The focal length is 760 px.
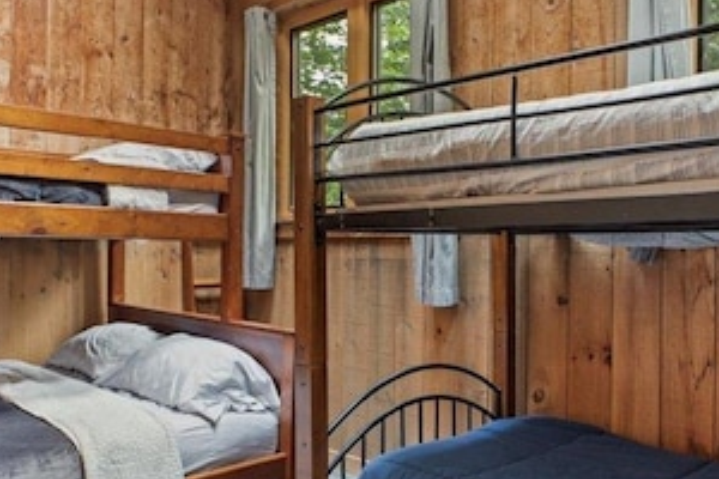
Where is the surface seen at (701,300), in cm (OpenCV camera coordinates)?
(106, 19, 240)

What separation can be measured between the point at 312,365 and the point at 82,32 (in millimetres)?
2350

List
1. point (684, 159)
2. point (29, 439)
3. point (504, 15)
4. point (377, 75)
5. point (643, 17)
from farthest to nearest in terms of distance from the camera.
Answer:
point (377, 75) → point (504, 15) → point (643, 17) → point (29, 439) → point (684, 159)

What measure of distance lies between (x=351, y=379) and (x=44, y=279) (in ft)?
4.96

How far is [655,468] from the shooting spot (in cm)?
207

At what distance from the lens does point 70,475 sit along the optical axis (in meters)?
1.90

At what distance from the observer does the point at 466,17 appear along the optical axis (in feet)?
10.0

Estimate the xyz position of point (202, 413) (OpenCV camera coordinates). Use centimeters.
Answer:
(-50, 55, 237)

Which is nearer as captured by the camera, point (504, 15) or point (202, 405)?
point (202, 405)

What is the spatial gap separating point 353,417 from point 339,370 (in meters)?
0.23

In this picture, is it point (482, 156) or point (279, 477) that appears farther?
point (279, 477)

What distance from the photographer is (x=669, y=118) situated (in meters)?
1.39

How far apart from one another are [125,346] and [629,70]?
2.06 meters

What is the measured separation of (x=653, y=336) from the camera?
2.50 metres

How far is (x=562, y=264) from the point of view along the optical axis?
2.72 meters

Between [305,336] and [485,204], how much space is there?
67cm

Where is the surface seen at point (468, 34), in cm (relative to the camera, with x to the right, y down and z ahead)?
(43, -81, 305)

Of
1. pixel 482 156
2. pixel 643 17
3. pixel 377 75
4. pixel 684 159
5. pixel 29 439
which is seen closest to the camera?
pixel 684 159

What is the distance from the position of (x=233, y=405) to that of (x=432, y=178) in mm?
1146

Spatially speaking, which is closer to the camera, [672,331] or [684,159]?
[684,159]

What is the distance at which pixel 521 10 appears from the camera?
2.88 metres

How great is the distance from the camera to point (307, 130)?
2046 millimetres

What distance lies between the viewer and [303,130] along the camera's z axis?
205cm
